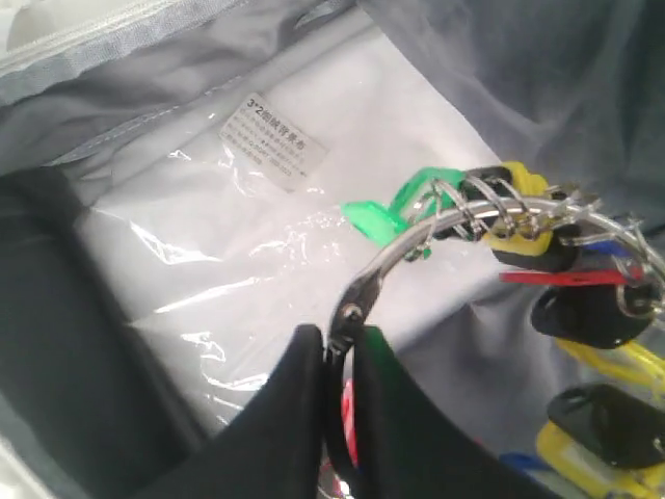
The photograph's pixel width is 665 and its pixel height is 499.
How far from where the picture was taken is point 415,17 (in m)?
0.234

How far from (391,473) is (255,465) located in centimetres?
1.7

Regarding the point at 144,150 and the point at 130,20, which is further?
the point at 144,150

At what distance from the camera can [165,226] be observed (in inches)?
10.52

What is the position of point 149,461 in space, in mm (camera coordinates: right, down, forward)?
(-85, 110, 242)

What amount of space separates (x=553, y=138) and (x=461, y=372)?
0.399ft

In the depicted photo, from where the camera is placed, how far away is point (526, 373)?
257 millimetres

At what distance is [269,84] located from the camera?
27.1 cm

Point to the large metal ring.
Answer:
(416, 234)

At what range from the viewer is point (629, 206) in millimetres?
232

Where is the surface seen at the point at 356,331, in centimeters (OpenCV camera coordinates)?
(0.6, 2.2, 11.0)

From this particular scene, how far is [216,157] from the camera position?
0.269 m

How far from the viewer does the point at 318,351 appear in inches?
3.92

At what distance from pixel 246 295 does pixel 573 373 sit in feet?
0.545

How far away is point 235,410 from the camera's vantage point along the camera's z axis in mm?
266

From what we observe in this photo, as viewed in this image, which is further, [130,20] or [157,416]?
[157,416]

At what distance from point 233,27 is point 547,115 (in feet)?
0.446
